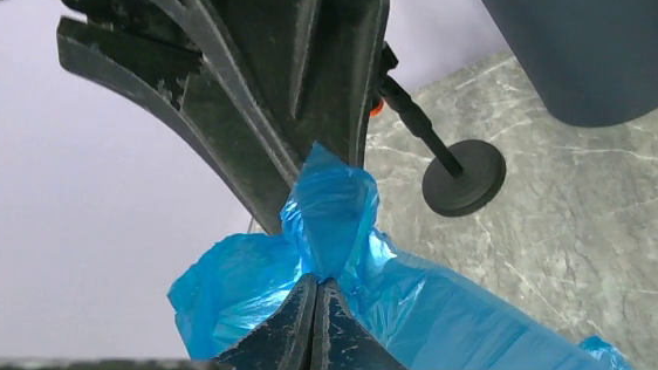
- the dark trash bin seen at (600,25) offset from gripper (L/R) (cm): 22.7 right
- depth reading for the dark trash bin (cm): 39.2
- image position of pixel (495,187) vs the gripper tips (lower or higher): higher
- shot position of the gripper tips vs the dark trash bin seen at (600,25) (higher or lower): lower
